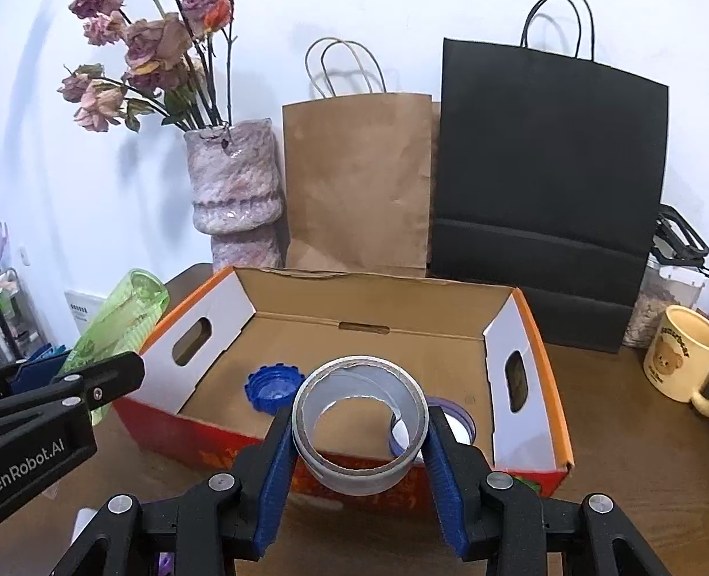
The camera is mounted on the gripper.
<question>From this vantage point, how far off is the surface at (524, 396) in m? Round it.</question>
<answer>0.24 m.</answer>
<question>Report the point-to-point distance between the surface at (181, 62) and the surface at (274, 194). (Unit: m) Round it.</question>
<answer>0.22 m.</answer>
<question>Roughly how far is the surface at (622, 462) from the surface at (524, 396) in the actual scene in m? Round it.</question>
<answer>0.12 m.</answer>
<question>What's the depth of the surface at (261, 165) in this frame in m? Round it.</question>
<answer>0.43 m.</answer>
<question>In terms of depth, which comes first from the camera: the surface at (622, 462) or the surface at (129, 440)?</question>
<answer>The surface at (622, 462).</answer>
